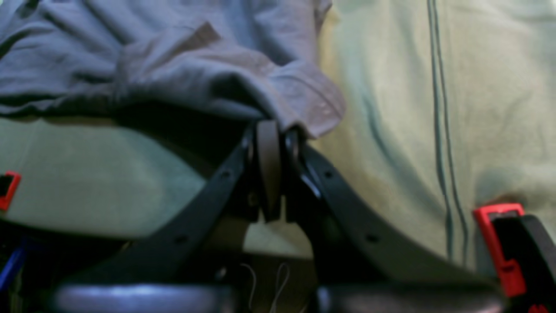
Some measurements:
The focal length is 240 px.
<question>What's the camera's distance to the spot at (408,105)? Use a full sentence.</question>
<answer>The camera's distance to the spot at (408,105) comes out to 20.1 cm.</answer>
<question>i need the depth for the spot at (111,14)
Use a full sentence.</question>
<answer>In this image, the depth of the spot at (111,14) is roughly 20.9 cm.</answer>
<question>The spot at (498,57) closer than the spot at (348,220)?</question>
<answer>No</answer>
